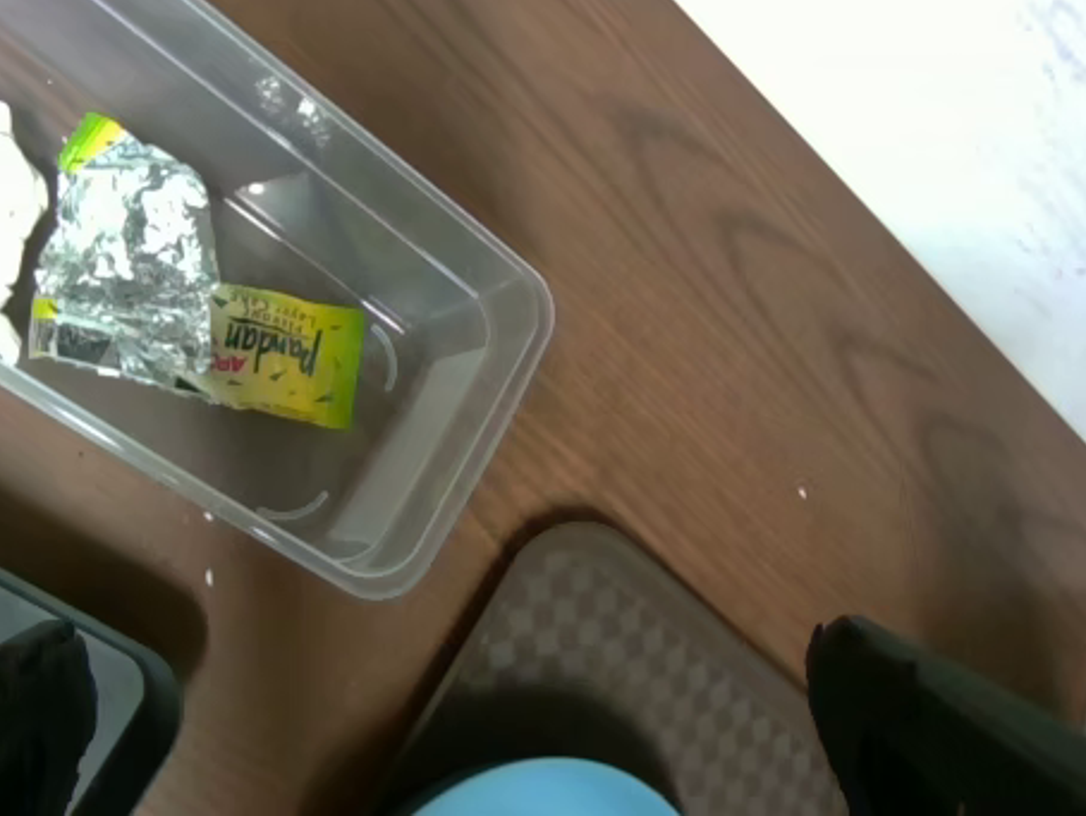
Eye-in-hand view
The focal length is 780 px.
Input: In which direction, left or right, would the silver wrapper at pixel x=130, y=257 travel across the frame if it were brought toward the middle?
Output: right
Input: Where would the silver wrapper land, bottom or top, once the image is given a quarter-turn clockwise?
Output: top
